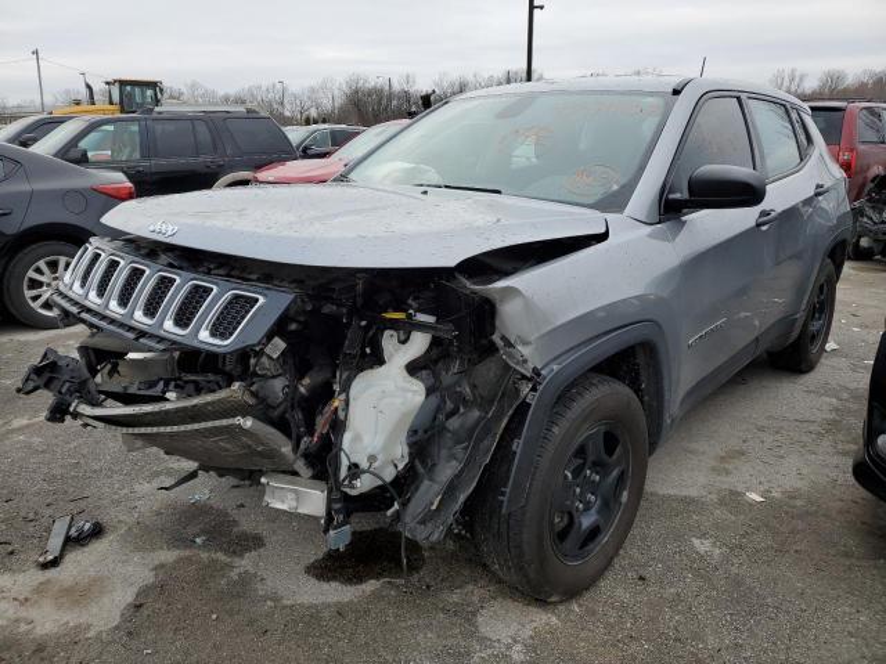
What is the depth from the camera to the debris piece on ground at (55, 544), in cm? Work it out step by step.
Edges: (68, 514), (44, 568)
True span across the line of sight ≈ 23.7 cm
Span in pixels = √((68 - 44)² + (568 - 514)²) = 59 px
Focal length ≈ 730 px
Distance = focal length · true span / span in pixels = 730 · 23.7 / 59 = 293.2 cm
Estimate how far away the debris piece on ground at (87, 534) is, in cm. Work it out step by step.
Edges: (68, 532), (102, 532)
True span across the line of sight ≈ 14.2 cm
Span in pixels = 102 - 68 = 34 px
Distance = focal length · true span / span in pixels = 730 · 14.2 / 34 = 304.9 cm
